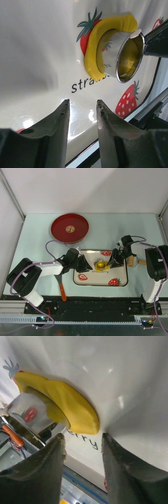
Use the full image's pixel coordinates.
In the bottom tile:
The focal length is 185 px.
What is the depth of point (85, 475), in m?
0.300
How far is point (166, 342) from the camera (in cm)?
6.3
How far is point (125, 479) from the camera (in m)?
0.068
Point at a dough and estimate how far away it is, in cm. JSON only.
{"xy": [70, 404], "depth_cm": 13.5}
